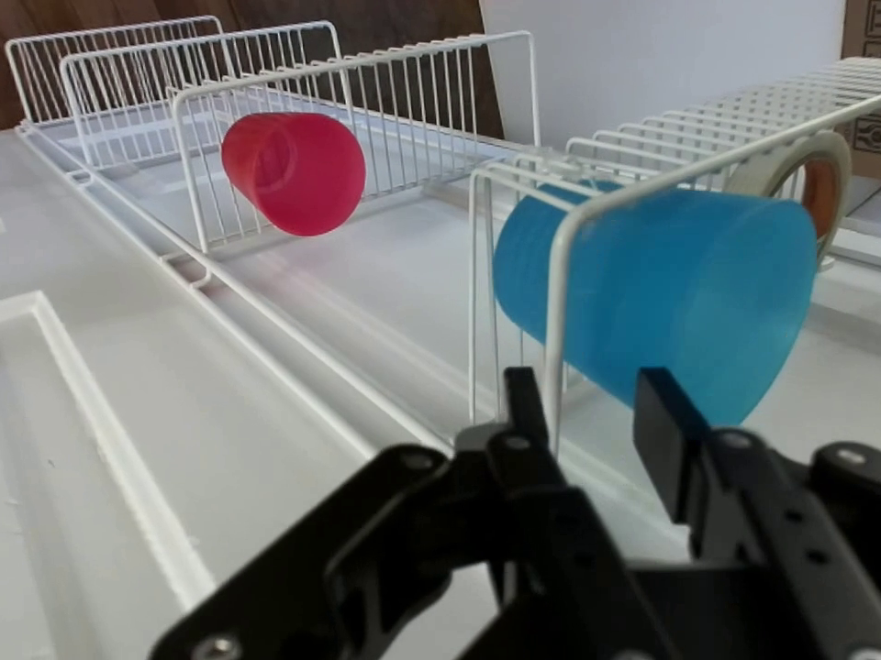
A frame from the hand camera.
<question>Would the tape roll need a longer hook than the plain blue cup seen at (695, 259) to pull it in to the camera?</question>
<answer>Yes.</answer>
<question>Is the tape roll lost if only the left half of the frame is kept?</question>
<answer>Yes.</answer>
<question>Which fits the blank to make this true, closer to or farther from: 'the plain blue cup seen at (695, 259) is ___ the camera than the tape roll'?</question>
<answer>Closer to.</answer>
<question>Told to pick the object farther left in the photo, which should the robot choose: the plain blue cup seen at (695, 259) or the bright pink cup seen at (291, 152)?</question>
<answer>The bright pink cup.</answer>
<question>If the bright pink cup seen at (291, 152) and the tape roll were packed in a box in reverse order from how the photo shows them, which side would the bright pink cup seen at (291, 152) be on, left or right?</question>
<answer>Right.</answer>
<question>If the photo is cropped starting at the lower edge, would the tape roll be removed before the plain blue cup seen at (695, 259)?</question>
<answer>No.</answer>
